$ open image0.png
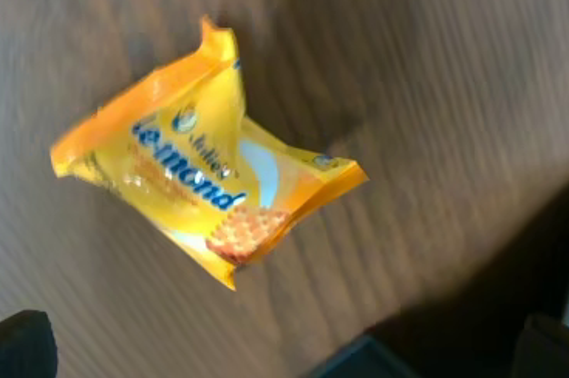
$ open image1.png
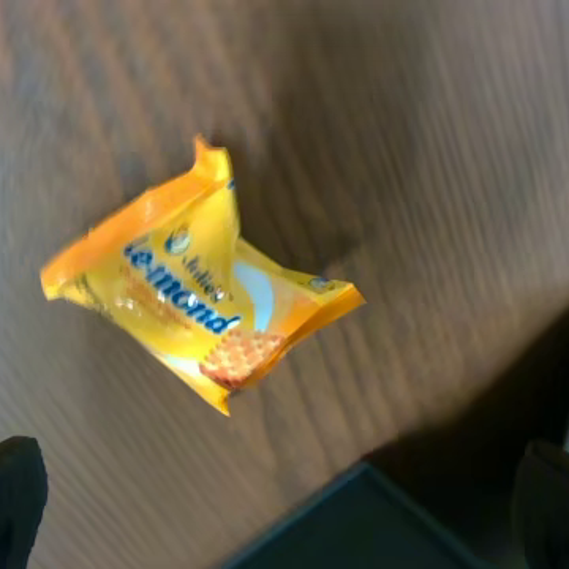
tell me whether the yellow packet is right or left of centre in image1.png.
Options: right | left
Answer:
left
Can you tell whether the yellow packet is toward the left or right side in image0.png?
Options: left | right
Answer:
left
